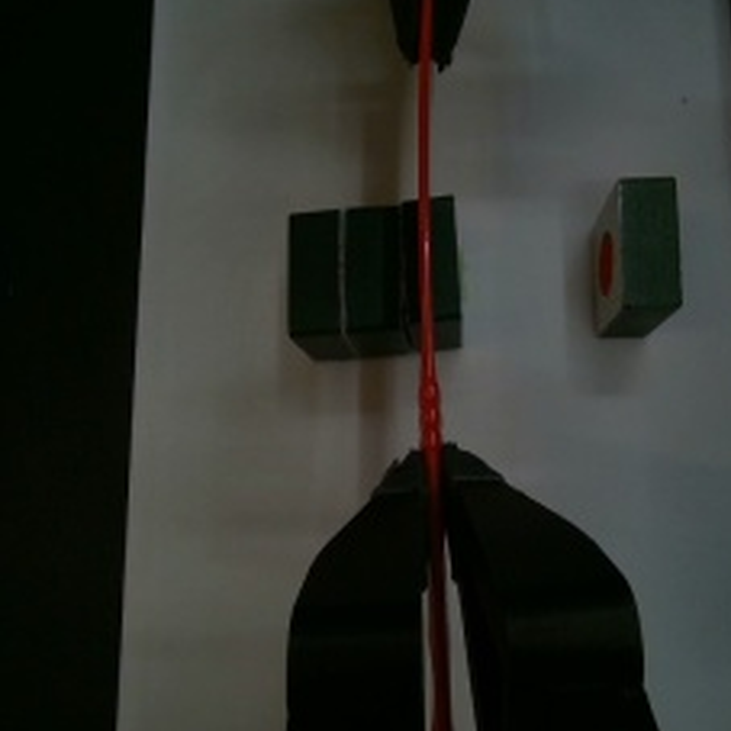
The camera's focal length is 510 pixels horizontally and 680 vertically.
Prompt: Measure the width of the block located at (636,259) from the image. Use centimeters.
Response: 2.9 centimeters

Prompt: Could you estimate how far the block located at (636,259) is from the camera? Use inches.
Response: 6.2 inches

